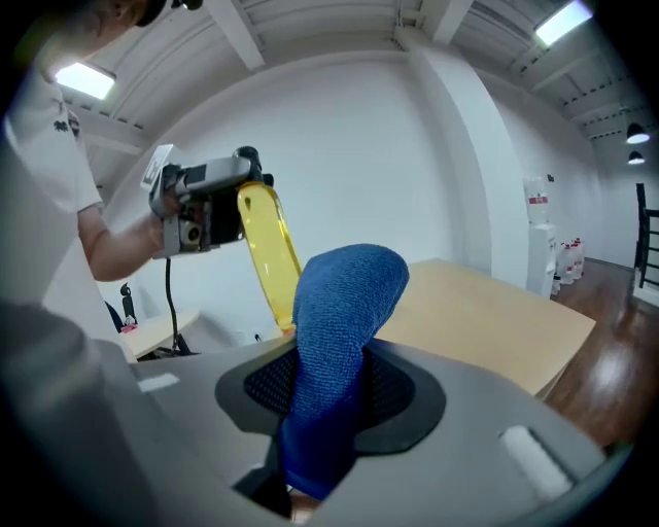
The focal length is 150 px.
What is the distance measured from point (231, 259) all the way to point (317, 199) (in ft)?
2.703

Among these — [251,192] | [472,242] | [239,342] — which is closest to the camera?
[251,192]

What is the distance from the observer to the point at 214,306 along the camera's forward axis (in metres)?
1.208

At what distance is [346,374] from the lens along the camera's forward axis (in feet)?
0.240

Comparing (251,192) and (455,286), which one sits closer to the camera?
(251,192)

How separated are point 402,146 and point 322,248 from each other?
3.112ft

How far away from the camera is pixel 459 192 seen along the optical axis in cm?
94.1

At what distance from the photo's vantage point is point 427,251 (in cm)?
104.0

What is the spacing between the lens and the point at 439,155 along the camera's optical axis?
91.0 cm

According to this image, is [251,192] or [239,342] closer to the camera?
[251,192]

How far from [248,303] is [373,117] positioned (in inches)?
68.99

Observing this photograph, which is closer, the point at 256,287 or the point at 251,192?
the point at 251,192

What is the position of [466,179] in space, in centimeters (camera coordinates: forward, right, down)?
(83.0, 97.3, -58.4)

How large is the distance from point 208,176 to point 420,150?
1334 millimetres

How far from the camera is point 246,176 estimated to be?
0.134 meters

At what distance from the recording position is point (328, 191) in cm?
100.6

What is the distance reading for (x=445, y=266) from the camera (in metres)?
0.843

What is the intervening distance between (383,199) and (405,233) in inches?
11.10

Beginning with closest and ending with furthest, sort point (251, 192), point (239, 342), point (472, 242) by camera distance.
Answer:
point (251, 192) < point (472, 242) < point (239, 342)

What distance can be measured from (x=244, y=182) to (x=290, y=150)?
1.107 metres

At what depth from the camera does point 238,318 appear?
1.217 m

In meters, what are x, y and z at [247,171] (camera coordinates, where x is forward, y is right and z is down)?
(0.131, -0.083, -0.089)

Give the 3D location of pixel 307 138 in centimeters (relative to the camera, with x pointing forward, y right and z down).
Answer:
(94.3, -17.2, -88.1)
